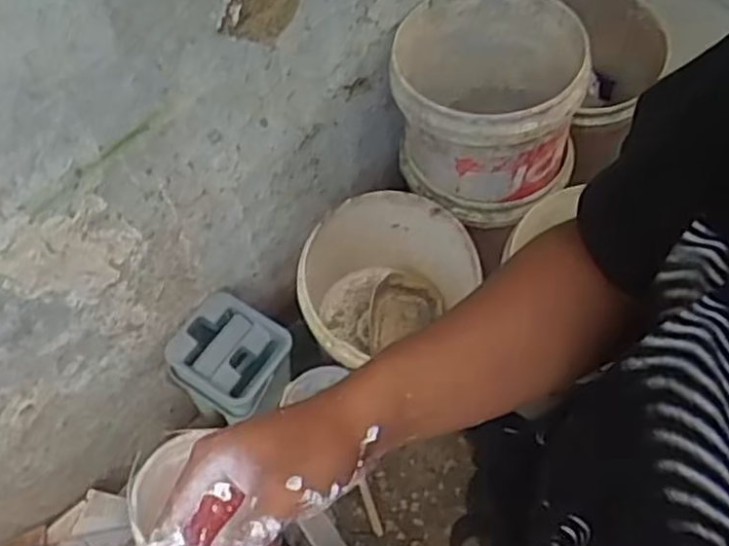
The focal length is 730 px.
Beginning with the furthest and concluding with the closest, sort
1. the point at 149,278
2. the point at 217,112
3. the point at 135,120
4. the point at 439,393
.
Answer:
the point at 149,278 > the point at 217,112 > the point at 135,120 > the point at 439,393

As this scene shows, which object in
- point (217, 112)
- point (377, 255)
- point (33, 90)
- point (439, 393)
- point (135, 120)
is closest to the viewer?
point (439, 393)

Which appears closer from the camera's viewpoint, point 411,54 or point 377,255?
point 411,54

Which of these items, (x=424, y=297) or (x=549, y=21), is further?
(x=424, y=297)

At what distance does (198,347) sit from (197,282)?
4.51 inches

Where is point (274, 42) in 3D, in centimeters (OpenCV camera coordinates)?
(-12.9, -33.0, 103.1)

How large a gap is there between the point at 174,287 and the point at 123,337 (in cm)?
11.4

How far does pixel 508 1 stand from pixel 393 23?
219 mm

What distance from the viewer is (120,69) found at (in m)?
0.84

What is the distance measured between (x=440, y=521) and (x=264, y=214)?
2.276 ft

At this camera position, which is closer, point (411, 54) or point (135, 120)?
point (135, 120)

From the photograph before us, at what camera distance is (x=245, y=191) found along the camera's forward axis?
1200 mm

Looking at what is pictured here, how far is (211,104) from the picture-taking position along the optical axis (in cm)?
100.6

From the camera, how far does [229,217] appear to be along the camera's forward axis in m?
1.21

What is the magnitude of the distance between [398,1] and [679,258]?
1.01 metres

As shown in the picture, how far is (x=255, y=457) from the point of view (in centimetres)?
36.9

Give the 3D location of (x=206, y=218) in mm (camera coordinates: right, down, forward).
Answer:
(-253, -87, 1156)

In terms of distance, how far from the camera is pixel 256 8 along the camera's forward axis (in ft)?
3.18

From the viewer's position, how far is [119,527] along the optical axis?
1.42m

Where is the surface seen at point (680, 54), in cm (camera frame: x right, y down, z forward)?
(89.1, -61.6, 206.5)

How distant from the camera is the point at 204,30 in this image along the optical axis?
2.947 ft

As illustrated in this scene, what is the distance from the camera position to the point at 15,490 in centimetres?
119.4

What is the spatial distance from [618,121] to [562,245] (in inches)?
44.22
